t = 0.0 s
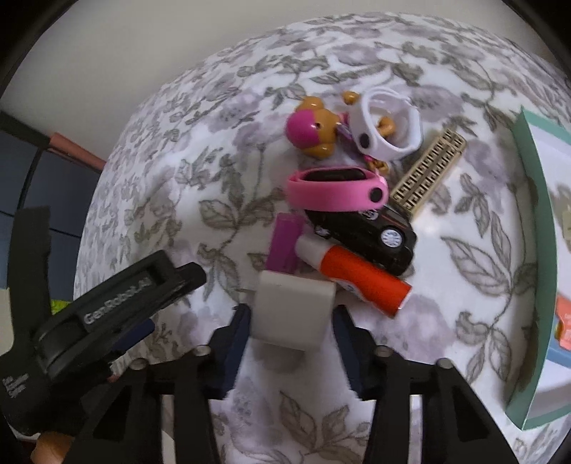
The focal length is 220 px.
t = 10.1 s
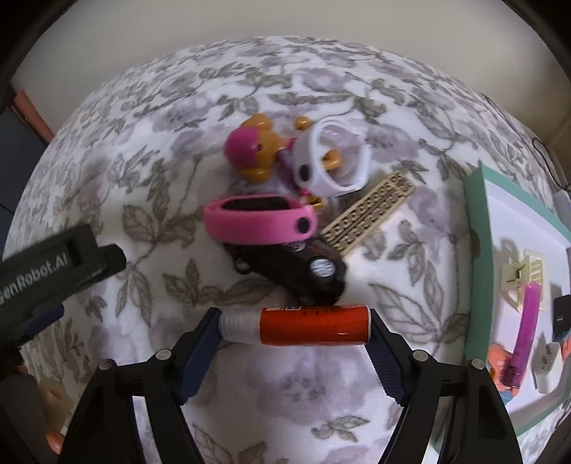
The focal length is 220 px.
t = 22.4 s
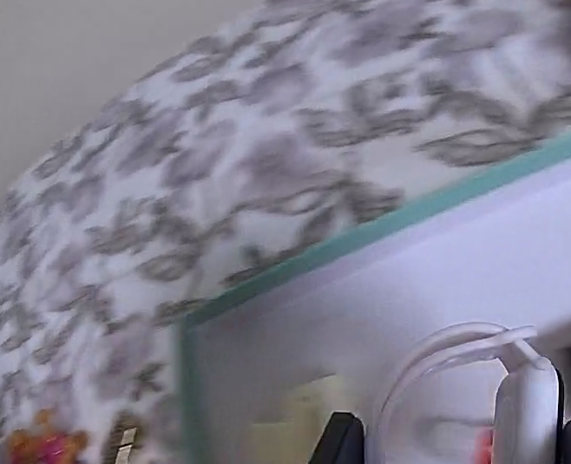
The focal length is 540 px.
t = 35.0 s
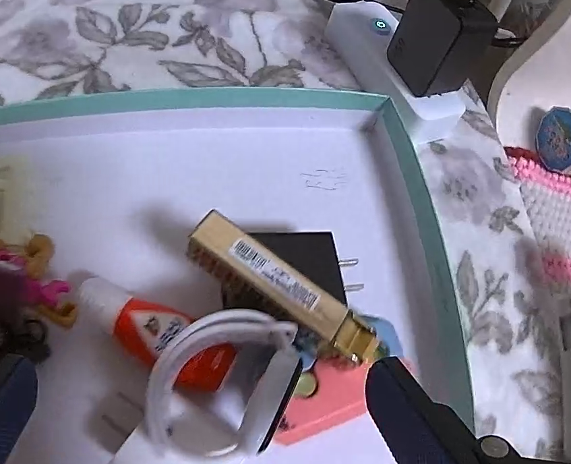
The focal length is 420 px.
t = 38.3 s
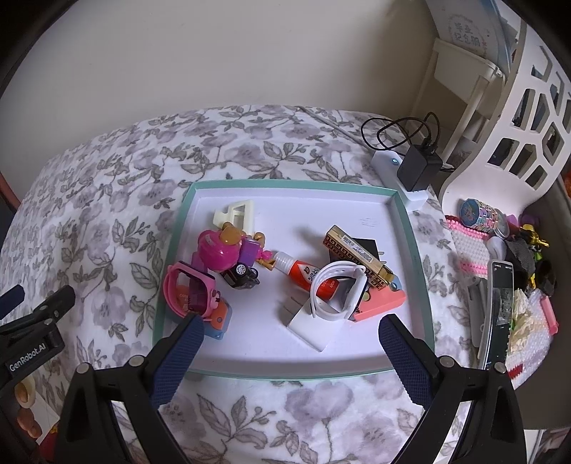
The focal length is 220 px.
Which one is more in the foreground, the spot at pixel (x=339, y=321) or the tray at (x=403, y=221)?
The spot at pixel (x=339, y=321).

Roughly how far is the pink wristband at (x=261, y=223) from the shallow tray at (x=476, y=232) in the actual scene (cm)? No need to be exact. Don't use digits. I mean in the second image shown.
Sixteen centimetres.

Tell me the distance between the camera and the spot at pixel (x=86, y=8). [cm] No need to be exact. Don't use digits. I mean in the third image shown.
Forty-eight centimetres.

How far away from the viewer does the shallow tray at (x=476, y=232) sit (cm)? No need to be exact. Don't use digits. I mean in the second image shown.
Twelve centimetres.

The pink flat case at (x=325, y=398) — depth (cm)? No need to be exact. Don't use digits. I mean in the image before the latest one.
Sixteen centimetres.

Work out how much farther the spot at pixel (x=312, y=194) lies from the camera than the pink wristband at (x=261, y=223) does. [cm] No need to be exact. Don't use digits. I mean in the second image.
Four centimetres.

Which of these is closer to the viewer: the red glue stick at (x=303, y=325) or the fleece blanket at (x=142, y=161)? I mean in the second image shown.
The red glue stick.

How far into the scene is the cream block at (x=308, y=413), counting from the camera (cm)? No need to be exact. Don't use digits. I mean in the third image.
Twenty-three centimetres.

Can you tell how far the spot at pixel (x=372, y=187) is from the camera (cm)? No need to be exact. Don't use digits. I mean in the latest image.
Twenty-eight centimetres.

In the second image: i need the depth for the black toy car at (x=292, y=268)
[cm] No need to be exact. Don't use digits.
Ten centimetres.

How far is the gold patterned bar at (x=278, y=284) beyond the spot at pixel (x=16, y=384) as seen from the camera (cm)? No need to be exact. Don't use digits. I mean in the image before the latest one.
Seven centimetres.

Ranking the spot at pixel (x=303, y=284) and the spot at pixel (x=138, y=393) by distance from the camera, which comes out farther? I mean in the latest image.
The spot at pixel (x=303, y=284).

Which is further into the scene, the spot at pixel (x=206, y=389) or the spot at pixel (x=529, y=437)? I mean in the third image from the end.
The spot at pixel (x=206, y=389).

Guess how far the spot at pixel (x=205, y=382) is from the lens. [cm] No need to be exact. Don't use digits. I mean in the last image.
Nineteen centimetres.

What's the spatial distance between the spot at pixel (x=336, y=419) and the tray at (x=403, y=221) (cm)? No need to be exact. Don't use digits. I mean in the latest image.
Twenty-six centimetres.

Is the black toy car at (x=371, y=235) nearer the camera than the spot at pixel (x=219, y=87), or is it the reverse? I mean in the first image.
The black toy car at (x=371, y=235).

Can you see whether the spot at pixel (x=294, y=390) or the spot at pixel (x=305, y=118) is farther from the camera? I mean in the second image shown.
The spot at pixel (x=305, y=118).

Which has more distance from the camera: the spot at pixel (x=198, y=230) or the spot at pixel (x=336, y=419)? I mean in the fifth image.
The spot at pixel (x=198, y=230).

